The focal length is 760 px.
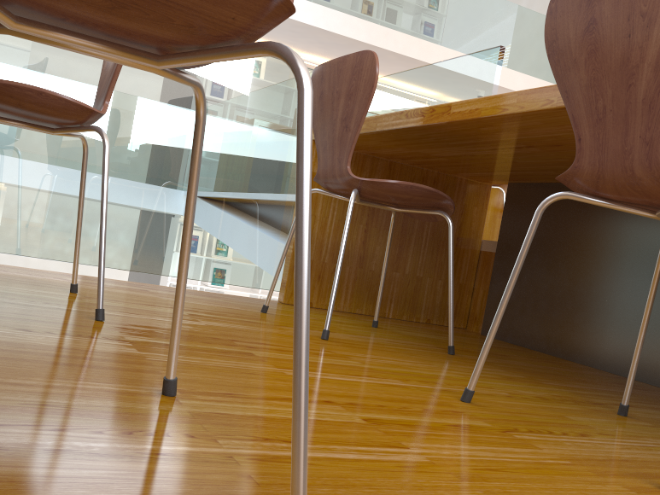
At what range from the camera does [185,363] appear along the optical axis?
3.78 feet

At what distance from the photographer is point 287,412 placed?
3.08 feet

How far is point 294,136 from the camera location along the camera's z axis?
2570mm

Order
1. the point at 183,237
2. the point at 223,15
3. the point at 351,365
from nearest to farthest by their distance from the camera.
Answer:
the point at 223,15 → the point at 183,237 → the point at 351,365

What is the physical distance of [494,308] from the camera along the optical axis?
268 cm

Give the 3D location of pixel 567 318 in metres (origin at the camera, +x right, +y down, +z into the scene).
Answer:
(0.74, 0.22, 2.35)

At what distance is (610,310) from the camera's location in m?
2.20

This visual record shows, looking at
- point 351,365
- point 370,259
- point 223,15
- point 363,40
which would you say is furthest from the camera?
point 363,40

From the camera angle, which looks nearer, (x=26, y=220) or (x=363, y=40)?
(x=26, y=220)

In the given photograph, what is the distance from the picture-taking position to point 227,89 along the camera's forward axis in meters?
2.44

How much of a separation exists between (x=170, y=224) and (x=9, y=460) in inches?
71.4

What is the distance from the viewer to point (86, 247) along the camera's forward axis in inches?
89.1

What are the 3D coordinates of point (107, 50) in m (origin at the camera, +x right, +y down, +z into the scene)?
(-0.19, -0.17, 0.65)

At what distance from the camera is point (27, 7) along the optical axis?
0.62 meters

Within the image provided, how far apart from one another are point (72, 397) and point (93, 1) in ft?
1.48

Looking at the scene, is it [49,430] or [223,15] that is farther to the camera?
[49,430]

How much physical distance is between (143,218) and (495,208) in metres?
3.10

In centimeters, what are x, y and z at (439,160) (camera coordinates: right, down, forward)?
(36, -28, 247)

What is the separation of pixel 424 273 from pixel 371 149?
533 millimetres

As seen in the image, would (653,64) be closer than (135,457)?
No

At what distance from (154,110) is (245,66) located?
0.34 metres

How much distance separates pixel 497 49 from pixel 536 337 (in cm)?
120

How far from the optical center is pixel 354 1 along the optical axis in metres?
7.76
